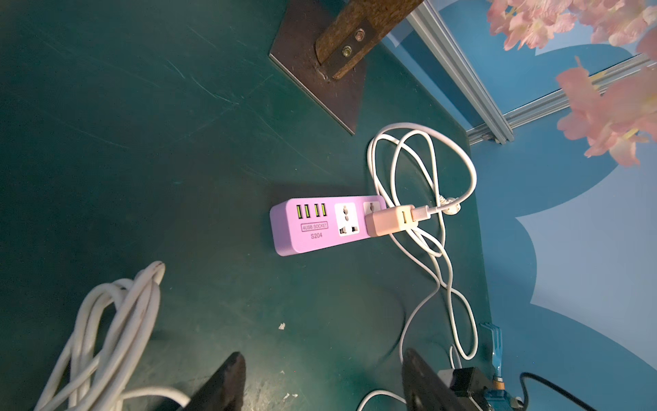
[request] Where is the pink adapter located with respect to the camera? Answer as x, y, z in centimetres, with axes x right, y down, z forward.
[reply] [6.9, -0.2, 24.8]
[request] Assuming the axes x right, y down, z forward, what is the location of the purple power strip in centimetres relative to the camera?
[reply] [-0.4, 0.4, 22.7]
